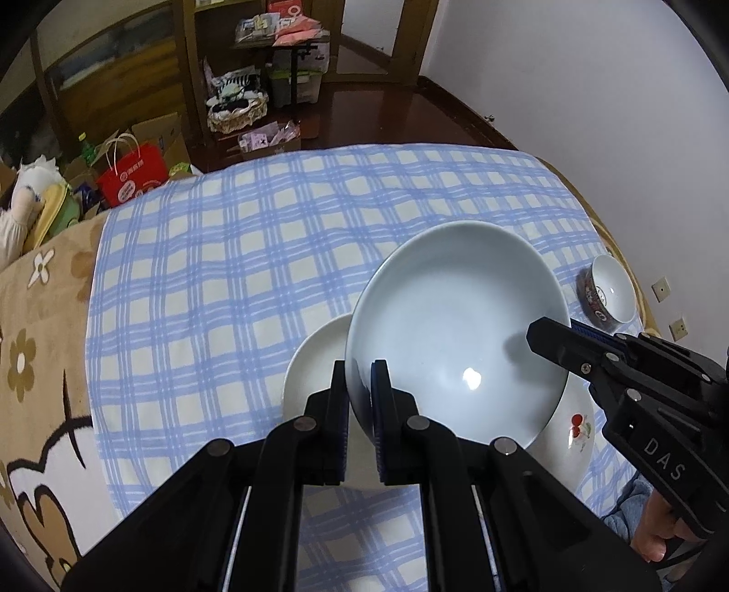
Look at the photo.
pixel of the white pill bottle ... not found
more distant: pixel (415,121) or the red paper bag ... pixel (415,121)
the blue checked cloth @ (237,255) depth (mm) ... 298
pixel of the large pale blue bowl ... (456,319)
